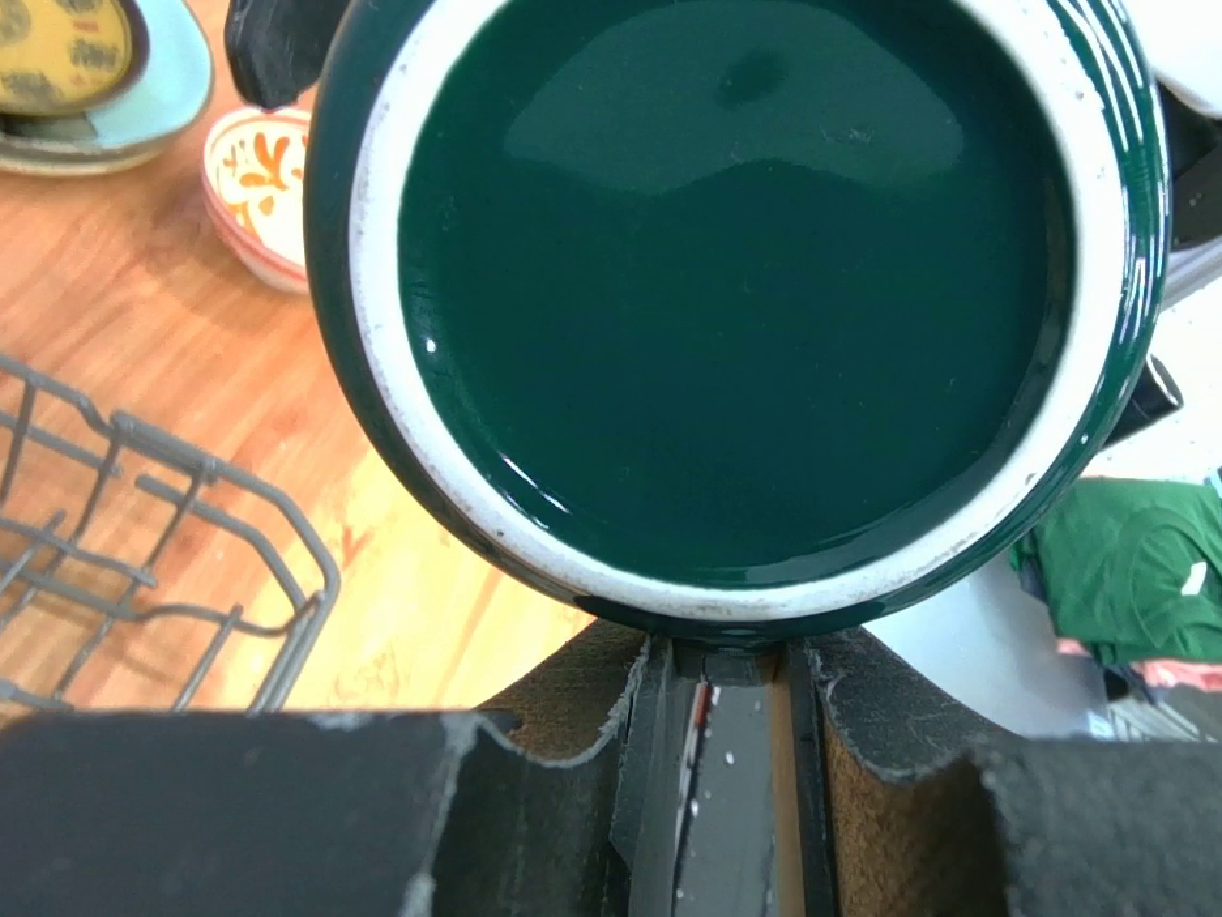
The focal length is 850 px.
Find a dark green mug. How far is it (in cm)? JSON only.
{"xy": [736, 220], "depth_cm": 8.7}
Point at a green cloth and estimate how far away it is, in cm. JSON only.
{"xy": [1154, 595], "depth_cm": 85.4}
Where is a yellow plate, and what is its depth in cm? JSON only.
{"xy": [5, 43], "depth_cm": 41.5}
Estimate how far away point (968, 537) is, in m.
0.091
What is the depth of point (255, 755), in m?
0.033
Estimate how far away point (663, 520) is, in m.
0.096
